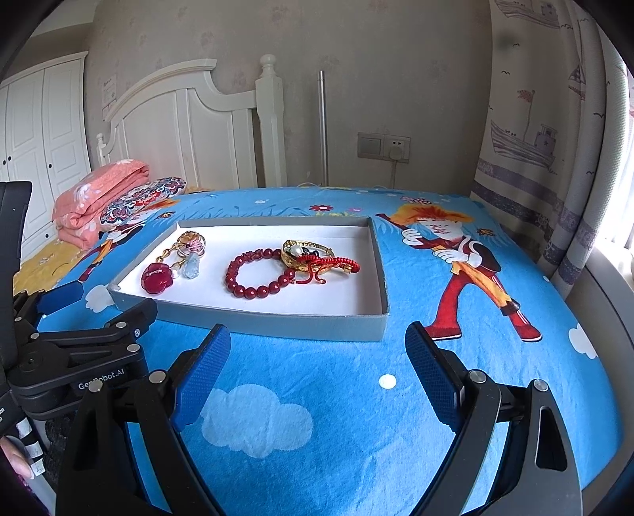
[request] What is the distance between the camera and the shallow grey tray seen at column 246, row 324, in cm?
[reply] It's about 18.3 cm away.
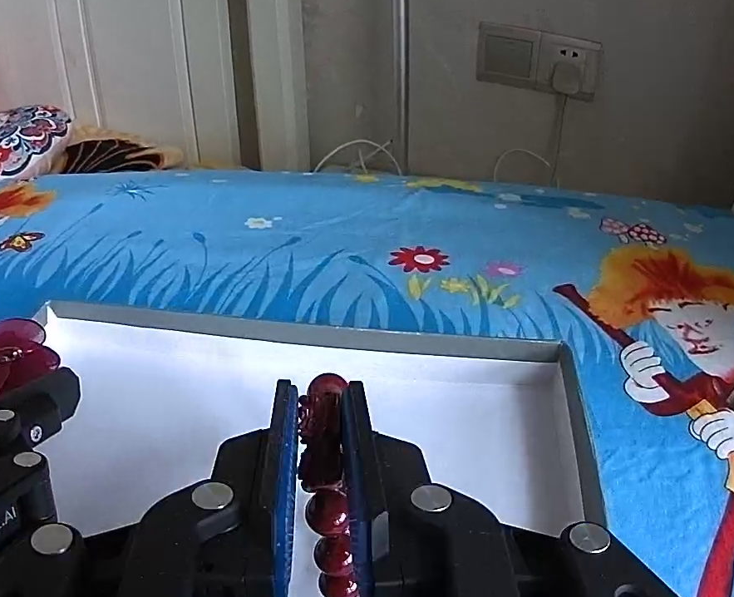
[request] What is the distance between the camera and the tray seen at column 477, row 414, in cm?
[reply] It's about 24.1 cm away.
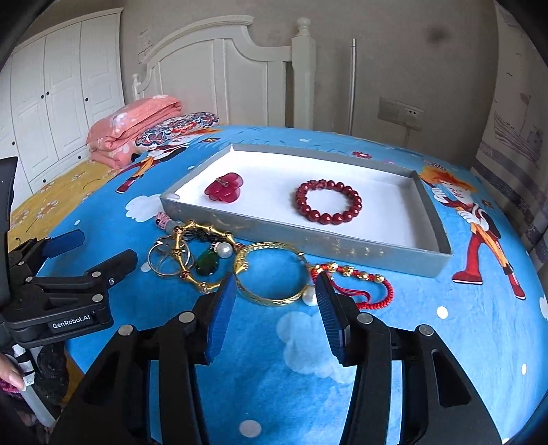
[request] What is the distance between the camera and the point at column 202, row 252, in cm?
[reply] It's about 17.9 cm away.
